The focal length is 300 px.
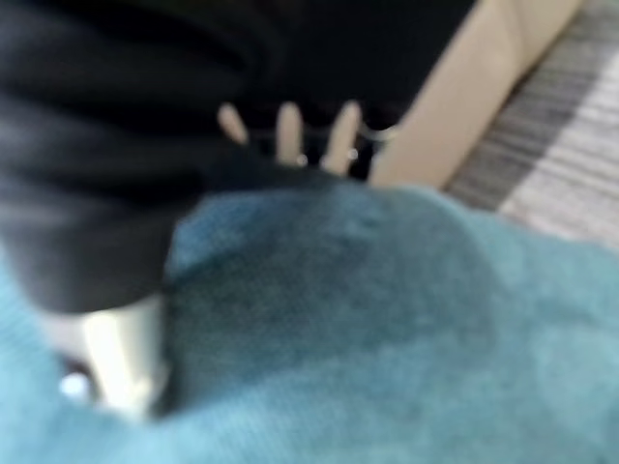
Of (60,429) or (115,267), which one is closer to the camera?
(115,267)

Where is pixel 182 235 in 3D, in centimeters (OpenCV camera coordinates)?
(-4.0, -0.4, 10.8)

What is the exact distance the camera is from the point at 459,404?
11.3cm

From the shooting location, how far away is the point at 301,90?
3.09 inches

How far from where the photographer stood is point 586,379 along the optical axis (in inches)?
5.30

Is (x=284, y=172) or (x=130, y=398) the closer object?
(x=130, y=398)

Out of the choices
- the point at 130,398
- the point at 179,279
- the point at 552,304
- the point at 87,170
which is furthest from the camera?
the point at 552,304

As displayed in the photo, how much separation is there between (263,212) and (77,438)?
0.303 ft

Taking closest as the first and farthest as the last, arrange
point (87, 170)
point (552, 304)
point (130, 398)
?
1. point (87, 170)
2. point (130, 398)
3. point (552, 304)

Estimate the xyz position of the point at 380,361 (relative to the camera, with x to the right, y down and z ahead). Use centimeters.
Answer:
(3.1, 4.1, 11.0)

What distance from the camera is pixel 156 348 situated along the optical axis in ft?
0.265

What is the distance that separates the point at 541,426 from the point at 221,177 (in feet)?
0.529

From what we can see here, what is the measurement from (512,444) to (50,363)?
0.167 m

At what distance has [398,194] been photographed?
12.8 centimetres

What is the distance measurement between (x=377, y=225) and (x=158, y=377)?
0.092 metres

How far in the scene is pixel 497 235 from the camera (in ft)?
0.454

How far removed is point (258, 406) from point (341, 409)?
0.091ft

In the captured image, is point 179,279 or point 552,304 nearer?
point 179,279

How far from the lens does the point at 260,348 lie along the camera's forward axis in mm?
103

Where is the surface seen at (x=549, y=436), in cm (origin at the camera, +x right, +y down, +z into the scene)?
(10.5, 7.8, 12.4)

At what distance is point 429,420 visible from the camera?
10.9 centimetres

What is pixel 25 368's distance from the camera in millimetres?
96

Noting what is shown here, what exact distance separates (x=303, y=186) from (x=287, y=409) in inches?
3.09
